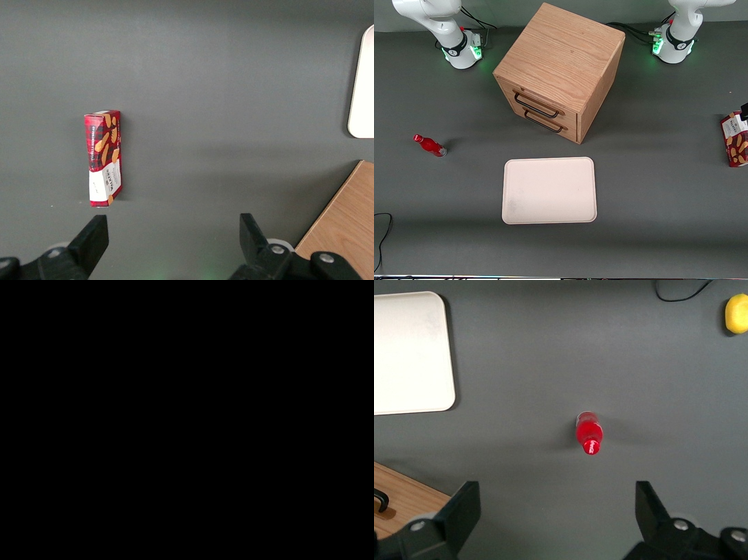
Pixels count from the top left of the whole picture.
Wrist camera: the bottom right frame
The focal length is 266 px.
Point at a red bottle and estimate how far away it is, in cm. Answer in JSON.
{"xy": [589, 434], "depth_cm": 45.9}
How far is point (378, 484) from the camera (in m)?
0.570
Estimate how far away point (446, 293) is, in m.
0.584
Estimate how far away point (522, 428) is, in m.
0.623
